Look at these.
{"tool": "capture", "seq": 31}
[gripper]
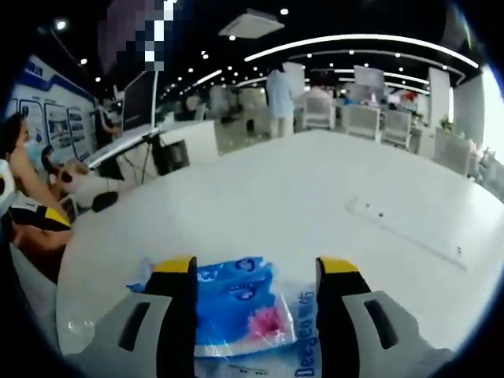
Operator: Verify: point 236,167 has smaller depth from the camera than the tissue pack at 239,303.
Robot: No
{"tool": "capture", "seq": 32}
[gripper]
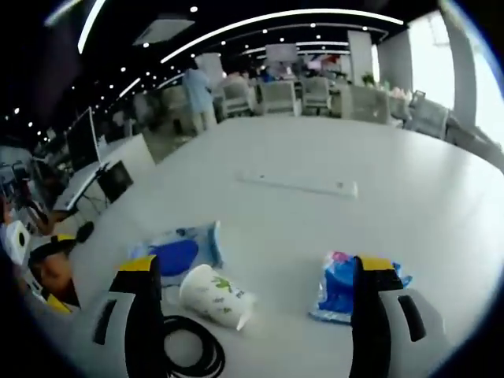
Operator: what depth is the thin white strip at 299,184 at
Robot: Around 38.0 cm
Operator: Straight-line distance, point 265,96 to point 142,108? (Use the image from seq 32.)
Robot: Around 404.8 cm
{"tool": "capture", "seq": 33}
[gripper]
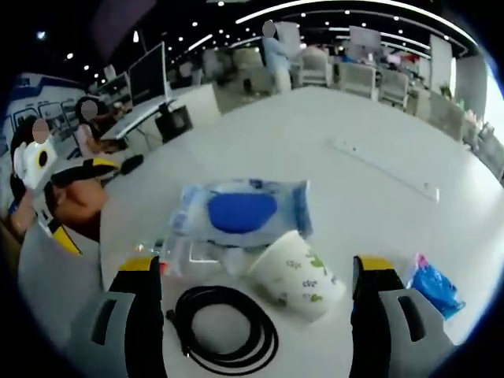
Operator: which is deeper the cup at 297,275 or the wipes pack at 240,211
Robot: The wipes pack
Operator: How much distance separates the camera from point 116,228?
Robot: Around 27.0 cm
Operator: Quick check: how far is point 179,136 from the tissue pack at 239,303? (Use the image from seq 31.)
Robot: Around 183.1 cm
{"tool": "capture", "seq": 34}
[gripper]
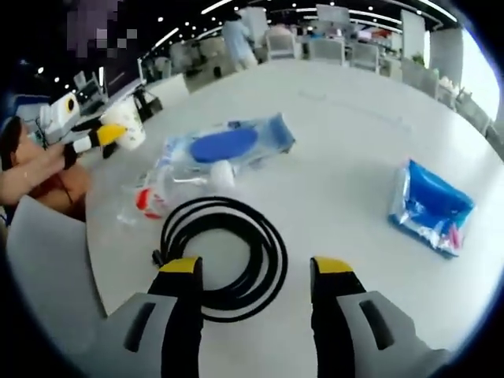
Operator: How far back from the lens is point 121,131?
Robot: Around 18.1 cm
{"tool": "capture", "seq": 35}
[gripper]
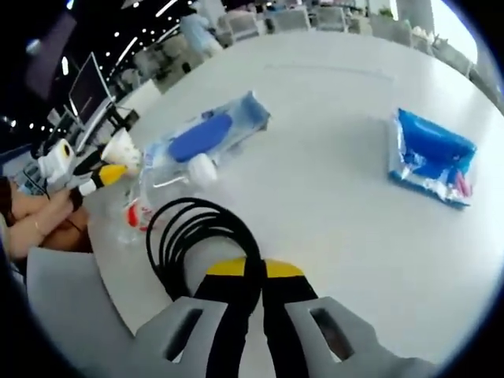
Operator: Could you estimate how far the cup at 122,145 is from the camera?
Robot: Around 20.8 cm
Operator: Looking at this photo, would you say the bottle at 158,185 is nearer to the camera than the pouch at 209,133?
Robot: Yes
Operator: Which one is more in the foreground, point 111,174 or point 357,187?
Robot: Point 357,187
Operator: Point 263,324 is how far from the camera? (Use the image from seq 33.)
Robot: Around 12.9 cm
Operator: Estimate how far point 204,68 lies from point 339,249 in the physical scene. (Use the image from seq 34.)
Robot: Around 564.8 cm
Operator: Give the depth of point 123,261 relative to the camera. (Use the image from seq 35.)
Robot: Around 17.2 cm
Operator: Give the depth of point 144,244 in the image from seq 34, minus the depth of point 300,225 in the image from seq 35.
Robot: 3.3 cm
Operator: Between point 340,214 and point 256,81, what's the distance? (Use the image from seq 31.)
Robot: Around 552.9 cm
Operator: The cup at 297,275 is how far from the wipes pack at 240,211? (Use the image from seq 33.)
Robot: Around 14.0 cm
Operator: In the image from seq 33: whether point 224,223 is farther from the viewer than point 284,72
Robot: No
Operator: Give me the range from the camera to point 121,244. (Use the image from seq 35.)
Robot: Around 19.0 cm
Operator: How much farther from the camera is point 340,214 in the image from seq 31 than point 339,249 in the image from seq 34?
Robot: 11.7 cm
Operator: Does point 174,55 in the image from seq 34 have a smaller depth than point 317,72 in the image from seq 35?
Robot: No
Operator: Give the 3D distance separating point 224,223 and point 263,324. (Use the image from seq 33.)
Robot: Around 14.8 cm
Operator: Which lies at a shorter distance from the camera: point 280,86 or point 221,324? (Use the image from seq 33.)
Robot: Point 221,324
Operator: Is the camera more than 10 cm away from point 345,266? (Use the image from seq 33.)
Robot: Yes
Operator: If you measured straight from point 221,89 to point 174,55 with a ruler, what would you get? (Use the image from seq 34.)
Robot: Around 506.2 cm
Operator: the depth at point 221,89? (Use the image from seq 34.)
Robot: Around 50.3 cm
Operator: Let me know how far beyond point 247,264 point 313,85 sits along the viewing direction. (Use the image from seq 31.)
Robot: Around 226.2 cm
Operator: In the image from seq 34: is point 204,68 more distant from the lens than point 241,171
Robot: Yes
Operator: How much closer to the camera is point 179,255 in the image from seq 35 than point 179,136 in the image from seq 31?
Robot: 148.7 cm
